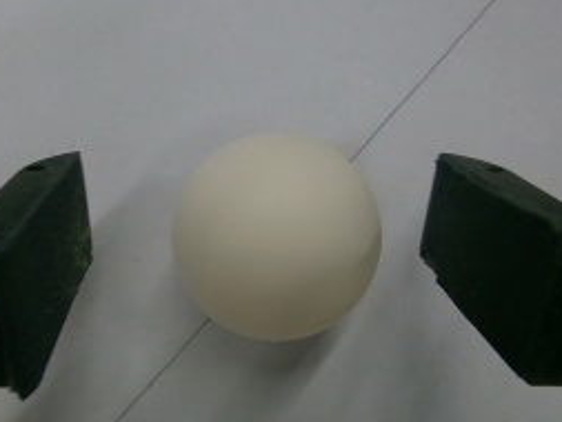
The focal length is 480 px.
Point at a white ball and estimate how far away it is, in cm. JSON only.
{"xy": [276, 220], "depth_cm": 7.7}
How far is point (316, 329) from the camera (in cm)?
8.8
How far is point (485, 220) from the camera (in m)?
0.077
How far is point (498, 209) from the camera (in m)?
0.073
